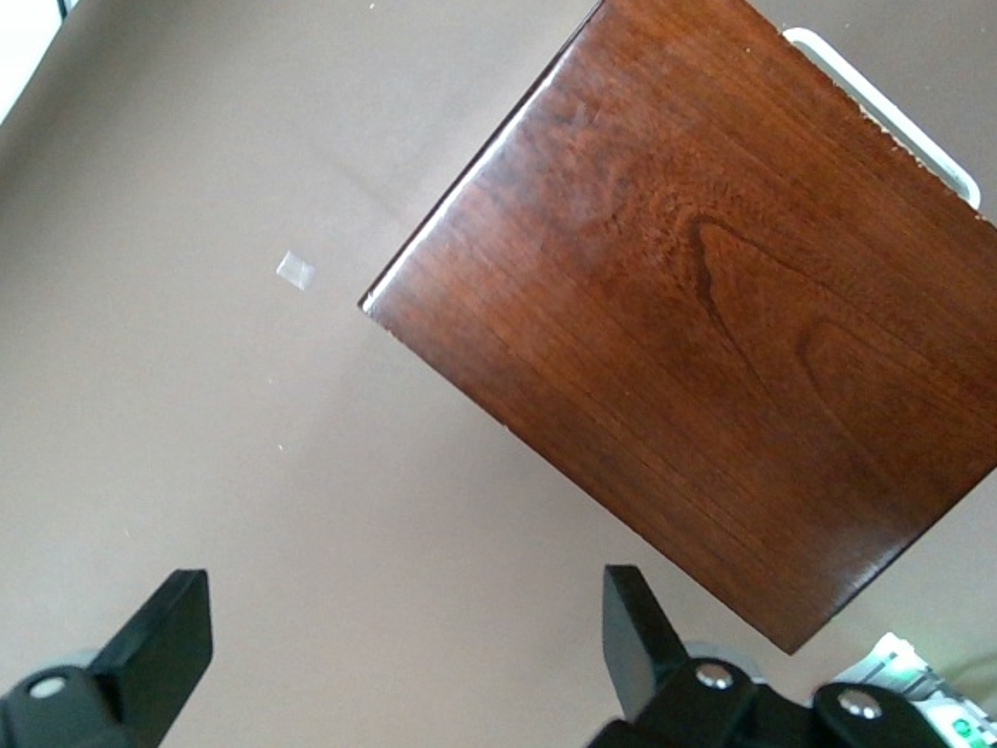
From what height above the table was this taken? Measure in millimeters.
586
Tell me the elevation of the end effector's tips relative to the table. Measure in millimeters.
437
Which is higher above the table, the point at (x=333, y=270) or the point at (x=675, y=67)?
point at (x=675, y=67)
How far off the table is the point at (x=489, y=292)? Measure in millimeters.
209
